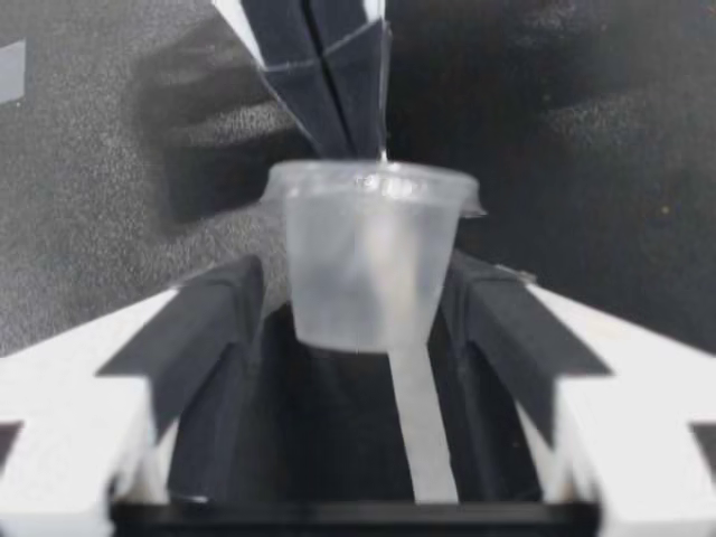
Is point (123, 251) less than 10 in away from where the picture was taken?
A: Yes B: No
A: Yes

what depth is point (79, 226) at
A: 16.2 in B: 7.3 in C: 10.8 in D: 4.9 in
B: 7.3 in

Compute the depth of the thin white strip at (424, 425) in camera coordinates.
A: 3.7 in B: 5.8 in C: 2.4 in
B: 5.8 in

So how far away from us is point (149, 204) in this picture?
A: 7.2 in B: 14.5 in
A: 7.2 in

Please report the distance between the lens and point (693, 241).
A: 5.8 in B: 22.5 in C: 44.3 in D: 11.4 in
A: 5.8 in

